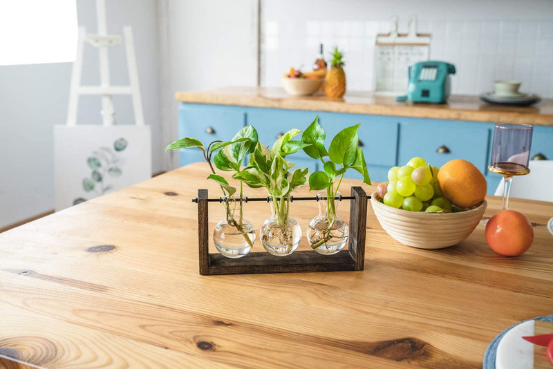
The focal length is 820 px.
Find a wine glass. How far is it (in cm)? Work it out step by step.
Position in the image: (511, 153)
Edges: (503, 209), (514, 124)
Apparent span = sqrt((514 - 503)^2 + (209 - 124)^2) = 86 px
True span: about 16.9 cm
Distance from the camera = focal length * true span / apparent span = 820 * 16.9 / 86 = 161.1 cm
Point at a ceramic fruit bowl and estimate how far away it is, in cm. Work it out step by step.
Position in the image: (427, 225)
Edges: (379, 221), (475, 226)
Apparent span = sqrt((475 - 379)^2 + (226 - 221)^2) = 96 px
True span: about 18.3 cm
Distance from the camera = focal length * true span / apparent span = 820 * 18.3 / 96 = 156.3 cm
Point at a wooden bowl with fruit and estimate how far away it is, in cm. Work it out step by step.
Position in the image: (430, 203)
Edges: (373, 210), (485, 195)
Apparent span = sqrt((485 - 373)^2 + (210 - 195)^2) = 113 px
True span: about 21.3 cm
Distance from the camera = focal length * true span / apparent span = 820 * 21.3 / 113 = 154.6 cm
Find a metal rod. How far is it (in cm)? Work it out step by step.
Position in the image: (292, 199)
Edges: (192, 200), (369, 197)
Apparent span = sqrt((369 - 192)^2 + (200 - 197)^2) = 177 px
True span: about 31.1 cm
Distance from the camera = focal length * true span / apparent span = 820 * 31.1 / 177 = 144.1 cm
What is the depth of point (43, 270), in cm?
146.8
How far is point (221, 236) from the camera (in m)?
1.45
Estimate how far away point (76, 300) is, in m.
1.37
